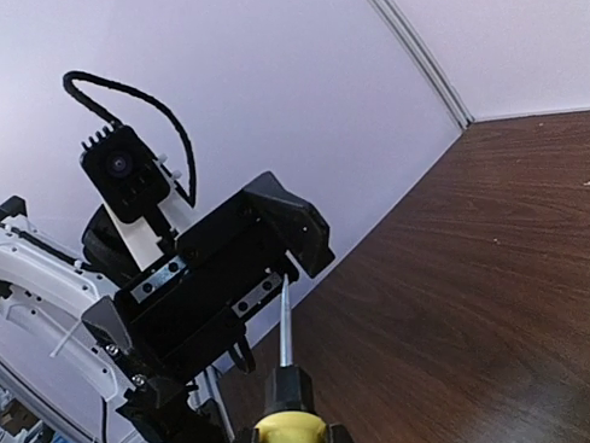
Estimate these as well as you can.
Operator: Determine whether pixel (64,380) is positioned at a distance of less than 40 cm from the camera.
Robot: No.
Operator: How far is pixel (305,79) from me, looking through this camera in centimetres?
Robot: 73.2
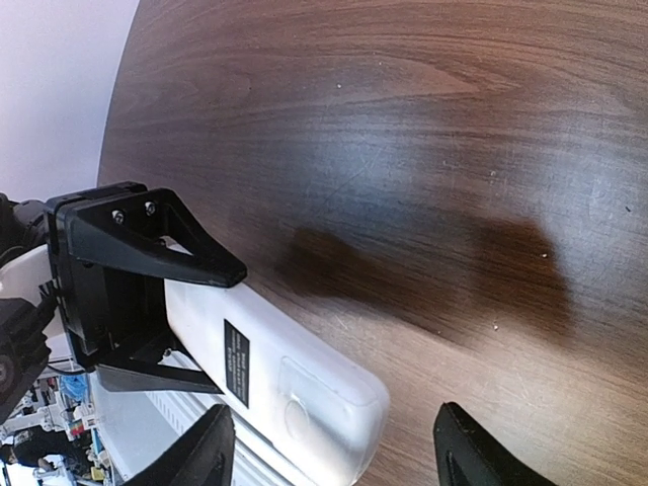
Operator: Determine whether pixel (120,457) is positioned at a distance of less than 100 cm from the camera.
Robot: Yes.
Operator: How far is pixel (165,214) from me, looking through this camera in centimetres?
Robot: 16.0
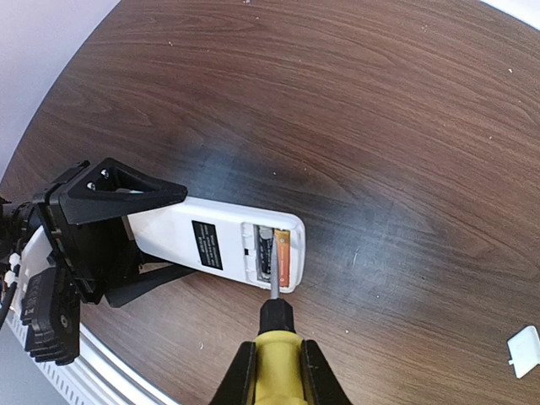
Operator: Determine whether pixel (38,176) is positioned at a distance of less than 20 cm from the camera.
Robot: No.
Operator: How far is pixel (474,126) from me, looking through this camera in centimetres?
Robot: 26.7
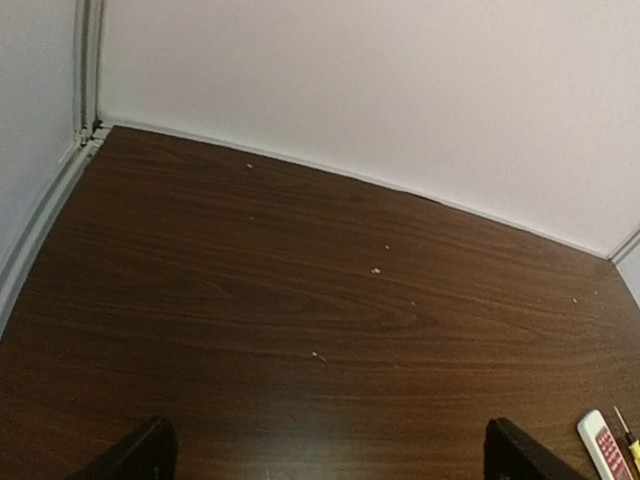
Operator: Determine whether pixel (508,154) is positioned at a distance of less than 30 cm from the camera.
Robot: No.
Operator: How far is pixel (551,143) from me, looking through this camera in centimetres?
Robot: 56.5
